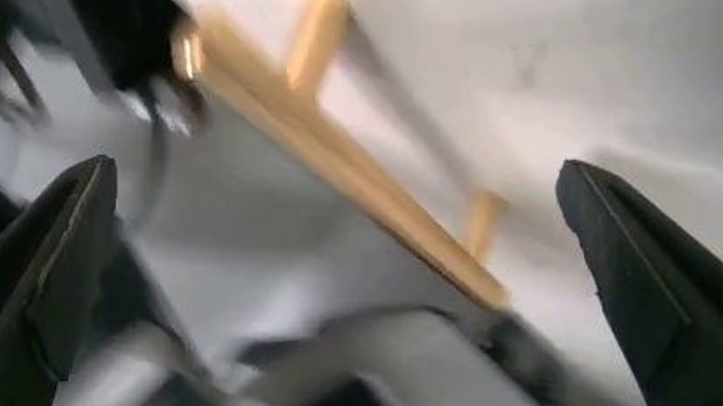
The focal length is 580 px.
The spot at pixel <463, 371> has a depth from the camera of 77.1 cm.
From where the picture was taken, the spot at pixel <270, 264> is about 98.7 cm away.
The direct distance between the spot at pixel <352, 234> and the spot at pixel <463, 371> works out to 29.3 cm.
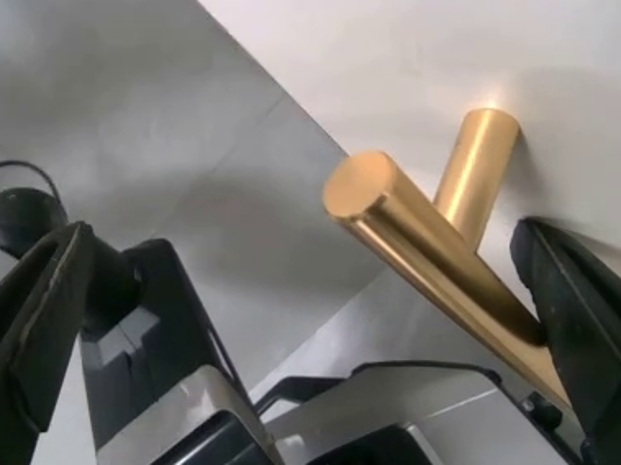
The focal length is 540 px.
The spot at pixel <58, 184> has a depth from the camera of 69.9 cm.
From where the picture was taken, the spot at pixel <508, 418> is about 72.0 cm away.
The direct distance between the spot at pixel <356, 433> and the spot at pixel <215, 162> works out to 46.5 cm.
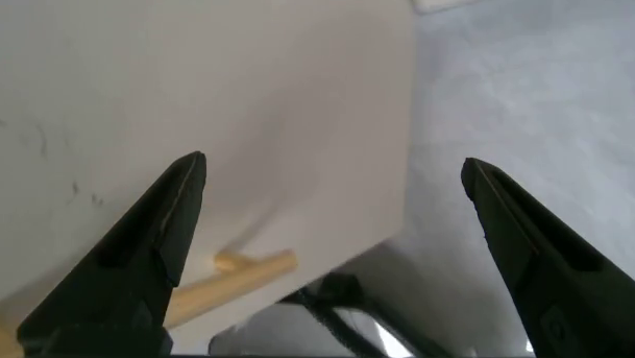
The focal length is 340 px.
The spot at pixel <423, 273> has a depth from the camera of 69.0 cm.
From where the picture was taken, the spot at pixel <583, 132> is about 57.3 cm away.
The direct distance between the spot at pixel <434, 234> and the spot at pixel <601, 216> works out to 26.3 cm.
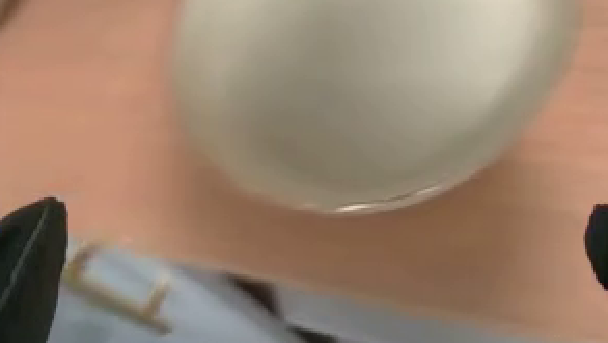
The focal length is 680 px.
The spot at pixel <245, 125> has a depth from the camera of 25.7 cm.
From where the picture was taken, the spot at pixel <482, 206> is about 22.2 cm away.
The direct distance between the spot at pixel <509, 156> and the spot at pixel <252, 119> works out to 9.3 cm.
